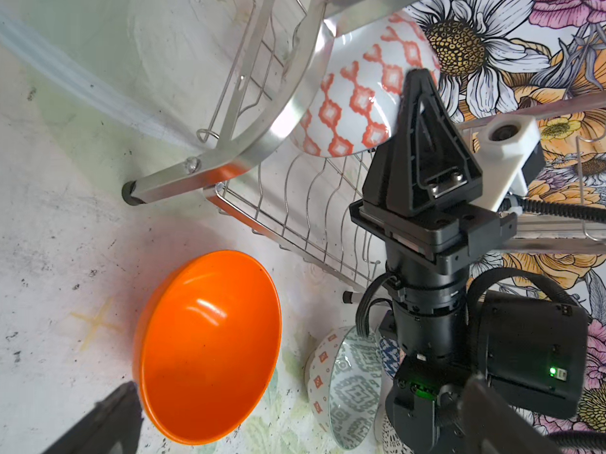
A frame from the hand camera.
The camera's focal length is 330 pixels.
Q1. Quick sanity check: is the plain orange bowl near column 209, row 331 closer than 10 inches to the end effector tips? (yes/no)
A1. Yes

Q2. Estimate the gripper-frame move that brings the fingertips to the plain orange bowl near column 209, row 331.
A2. 2.8 inches to the left; 4.1 inches down; 5.2 inches forward

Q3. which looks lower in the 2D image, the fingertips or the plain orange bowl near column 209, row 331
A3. The fingertips

